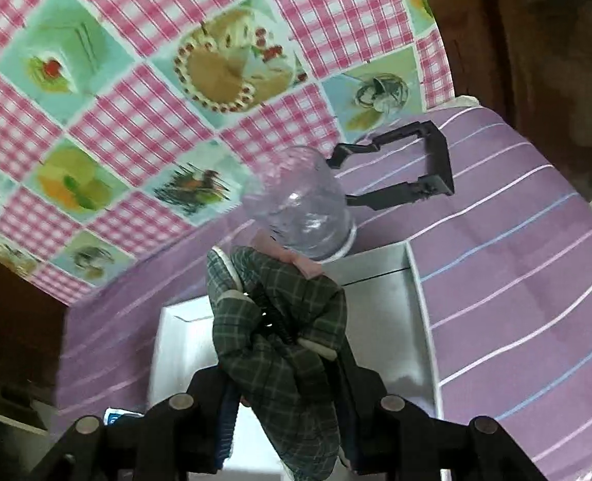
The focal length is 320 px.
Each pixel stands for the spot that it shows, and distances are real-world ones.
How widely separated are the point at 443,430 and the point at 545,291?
0.203 m

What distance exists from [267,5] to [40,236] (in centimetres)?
44.5

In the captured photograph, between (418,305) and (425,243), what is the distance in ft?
0.198

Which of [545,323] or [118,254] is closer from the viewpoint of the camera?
[545,323]

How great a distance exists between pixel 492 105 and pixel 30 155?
2.042 feet

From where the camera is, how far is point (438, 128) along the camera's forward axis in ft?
1.111

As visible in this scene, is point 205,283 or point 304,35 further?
point 205,283

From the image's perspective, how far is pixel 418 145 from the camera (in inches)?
13.31

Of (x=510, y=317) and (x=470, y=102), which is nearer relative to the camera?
(x=510, y=317)

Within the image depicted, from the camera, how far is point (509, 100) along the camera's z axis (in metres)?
0.362

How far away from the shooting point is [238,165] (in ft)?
1.274

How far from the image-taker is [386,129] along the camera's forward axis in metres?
0.378

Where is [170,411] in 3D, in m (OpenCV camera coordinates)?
(-0.032, 0.044, 0.069)

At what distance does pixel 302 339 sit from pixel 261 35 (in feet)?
0.882

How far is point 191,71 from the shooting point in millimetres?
259

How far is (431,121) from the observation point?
32.0 cm

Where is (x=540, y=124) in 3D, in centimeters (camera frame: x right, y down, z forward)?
(41.1, -20.3, 38.8)

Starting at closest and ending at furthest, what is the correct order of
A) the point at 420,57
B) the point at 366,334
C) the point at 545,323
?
the point at 545,323 < the point at 366,334 < the point at 420,57

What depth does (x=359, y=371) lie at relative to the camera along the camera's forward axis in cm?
9.1

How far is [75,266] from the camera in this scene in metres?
0.448

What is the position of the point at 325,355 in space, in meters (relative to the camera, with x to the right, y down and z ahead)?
(0.010, 0.037, 0.097)

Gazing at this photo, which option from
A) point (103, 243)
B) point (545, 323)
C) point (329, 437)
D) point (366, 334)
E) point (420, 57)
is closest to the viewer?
point (329, 437)

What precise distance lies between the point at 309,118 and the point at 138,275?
35.8 cm
